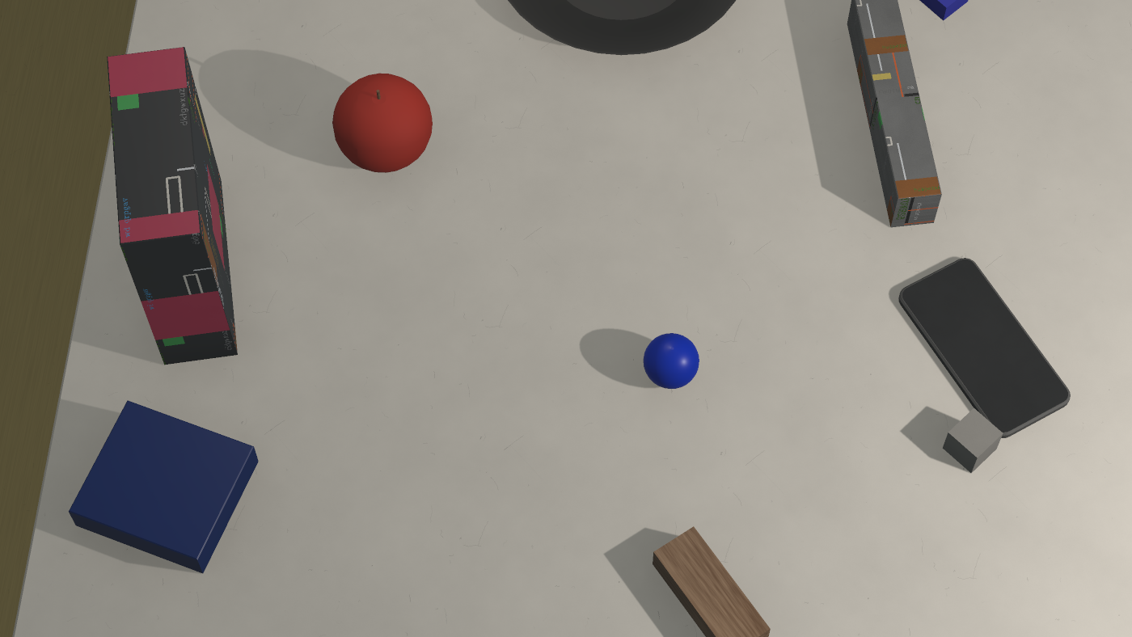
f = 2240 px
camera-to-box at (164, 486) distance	1.7m
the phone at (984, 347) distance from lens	1.7m
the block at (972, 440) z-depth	1.7m
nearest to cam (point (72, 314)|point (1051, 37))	point (1051, 37)
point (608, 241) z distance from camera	1.8m
